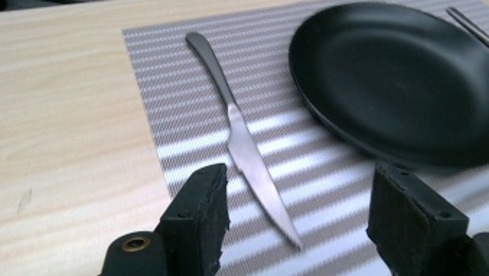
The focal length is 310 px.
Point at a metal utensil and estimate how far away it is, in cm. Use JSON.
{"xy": [241, 143], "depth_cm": 24.4}
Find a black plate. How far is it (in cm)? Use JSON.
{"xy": [404, 84], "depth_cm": 29.3}
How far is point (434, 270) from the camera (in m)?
0.076
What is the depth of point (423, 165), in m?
0.222
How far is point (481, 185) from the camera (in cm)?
25.0
